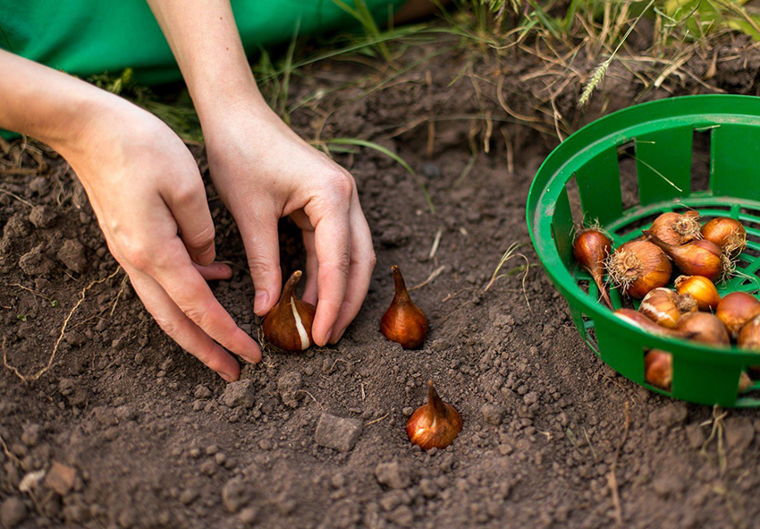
viewer distance to the surface at (x=543, y=429): 56 cm
the small stone in soil at pixel (x=337, y=432) observed depth: 56 cm
deeper object, the surface at (x=271, y=89) vs the surface at (x=260, y=157): the surface at (x=271, y=89)
the surface at (x=518, y=146) depth (from camera): 75 cm
spatial distance the small stone in soil at pixel (x=337, y=432) to the surface at (x=260, y=157): 18 cm
